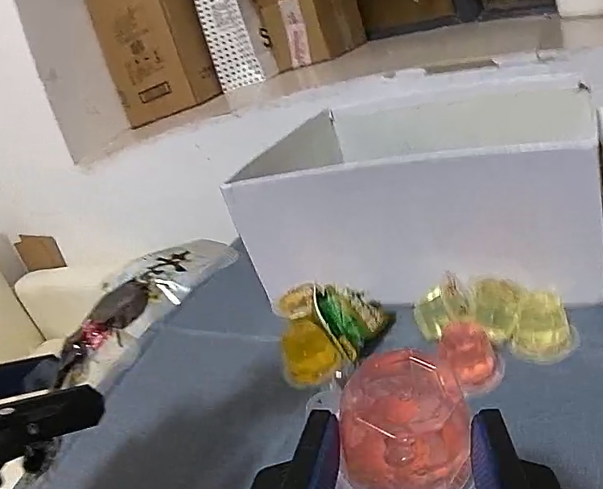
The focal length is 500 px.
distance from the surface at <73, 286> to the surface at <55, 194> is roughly 22.3cm
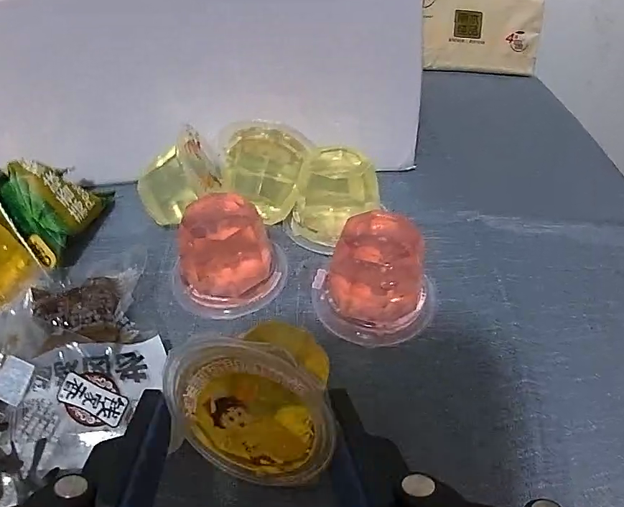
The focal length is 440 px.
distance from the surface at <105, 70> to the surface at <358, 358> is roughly 16.4cm
